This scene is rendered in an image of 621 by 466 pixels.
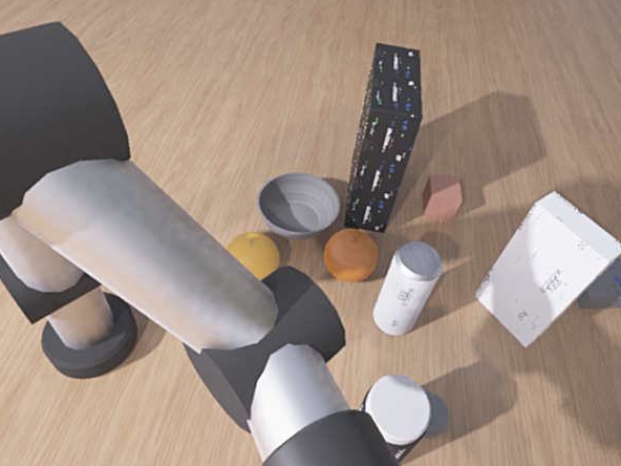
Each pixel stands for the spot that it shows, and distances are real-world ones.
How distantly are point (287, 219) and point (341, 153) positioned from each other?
18.0 centimetres

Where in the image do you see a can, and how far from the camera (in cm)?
(407, 287), 50.2 cm

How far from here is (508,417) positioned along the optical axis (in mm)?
540

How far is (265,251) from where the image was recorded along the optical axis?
0.579m

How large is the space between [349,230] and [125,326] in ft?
0.941

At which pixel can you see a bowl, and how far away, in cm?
[298,205], 70.6 cm

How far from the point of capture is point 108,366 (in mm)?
525

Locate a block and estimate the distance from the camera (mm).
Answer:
(442, 197), 684 mm

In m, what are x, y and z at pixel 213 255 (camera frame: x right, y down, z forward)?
(-0.050, 0.011, 0.249)

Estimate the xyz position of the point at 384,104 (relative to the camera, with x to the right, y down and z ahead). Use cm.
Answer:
(8.6, -15.0, 53.1)

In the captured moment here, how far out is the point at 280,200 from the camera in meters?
0.700

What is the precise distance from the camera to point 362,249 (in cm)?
59.1

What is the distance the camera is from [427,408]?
0.427 meters

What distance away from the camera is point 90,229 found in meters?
0.210

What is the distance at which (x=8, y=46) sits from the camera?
0.184 metres

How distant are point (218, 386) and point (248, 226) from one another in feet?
1.346

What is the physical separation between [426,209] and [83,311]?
0.476m

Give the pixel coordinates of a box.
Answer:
(384,136)
